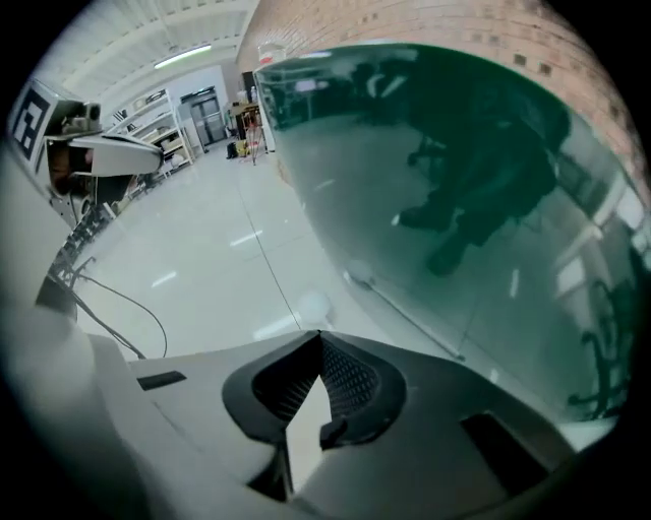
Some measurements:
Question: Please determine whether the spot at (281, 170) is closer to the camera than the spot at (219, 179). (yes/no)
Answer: yes

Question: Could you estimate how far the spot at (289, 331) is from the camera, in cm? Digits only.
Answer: 45.3

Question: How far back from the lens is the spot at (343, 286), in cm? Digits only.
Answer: 55.6

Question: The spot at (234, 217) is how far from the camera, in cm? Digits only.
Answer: 91.7

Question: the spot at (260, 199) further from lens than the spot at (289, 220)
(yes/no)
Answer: yes

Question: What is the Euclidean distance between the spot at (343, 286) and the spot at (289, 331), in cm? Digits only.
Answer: 24.3

